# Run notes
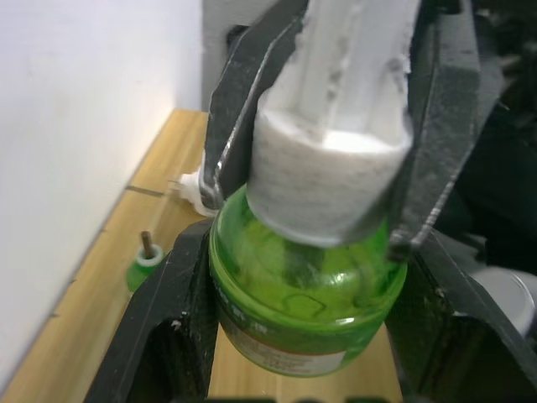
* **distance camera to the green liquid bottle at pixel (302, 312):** 5.9 cm
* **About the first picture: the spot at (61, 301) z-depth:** 30.5 cm
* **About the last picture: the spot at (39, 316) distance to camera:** 29.4 cm
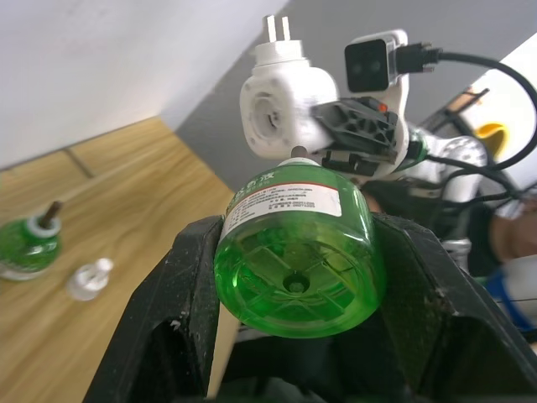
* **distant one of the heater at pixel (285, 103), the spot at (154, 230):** The spot at (154, 230)
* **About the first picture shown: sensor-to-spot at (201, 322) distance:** 6.5 cm
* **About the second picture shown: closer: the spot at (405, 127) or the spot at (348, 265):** The spot at (348, 265)
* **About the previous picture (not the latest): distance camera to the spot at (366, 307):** 6.2 cm
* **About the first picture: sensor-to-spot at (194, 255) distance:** 7.0 cm
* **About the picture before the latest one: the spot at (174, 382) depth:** 6.5 cm
